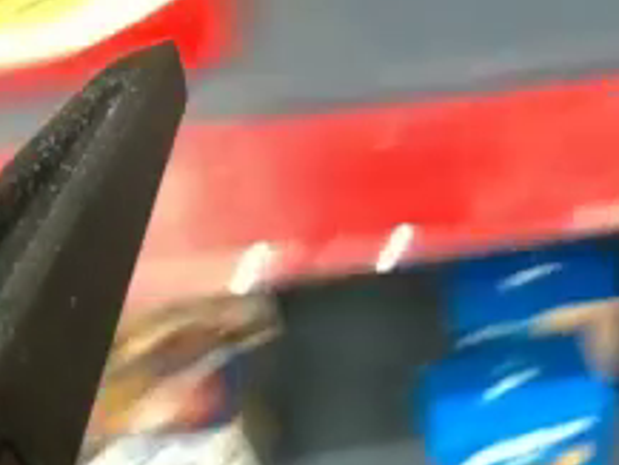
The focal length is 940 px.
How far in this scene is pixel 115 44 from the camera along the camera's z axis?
0.220 m

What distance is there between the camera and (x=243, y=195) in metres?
0.224

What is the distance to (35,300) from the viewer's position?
91 mm

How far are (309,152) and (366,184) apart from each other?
0.016 m

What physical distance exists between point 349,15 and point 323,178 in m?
0.051

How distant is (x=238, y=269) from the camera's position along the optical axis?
0.778 feet

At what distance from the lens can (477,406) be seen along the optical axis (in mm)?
465

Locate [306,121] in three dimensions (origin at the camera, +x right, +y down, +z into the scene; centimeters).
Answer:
(0.0, -2.6, 21.8)

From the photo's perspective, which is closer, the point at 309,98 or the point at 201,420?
the point at 309,98

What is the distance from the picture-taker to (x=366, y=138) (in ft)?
0.720

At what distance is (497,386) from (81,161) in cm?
39.0

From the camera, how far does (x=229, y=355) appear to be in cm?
52.6

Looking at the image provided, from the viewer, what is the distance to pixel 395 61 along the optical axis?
232 mm

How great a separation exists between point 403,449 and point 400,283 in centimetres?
11.8

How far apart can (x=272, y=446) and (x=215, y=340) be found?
110 mm

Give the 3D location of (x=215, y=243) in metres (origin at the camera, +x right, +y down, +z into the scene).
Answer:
(-0.021, 0.002, 0.231)

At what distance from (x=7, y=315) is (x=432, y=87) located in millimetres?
153

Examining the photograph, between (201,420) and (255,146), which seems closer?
(255,146)

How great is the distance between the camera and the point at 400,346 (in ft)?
2.132

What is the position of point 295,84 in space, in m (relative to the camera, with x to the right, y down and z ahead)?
(-0.003, -0.036, 0.230)
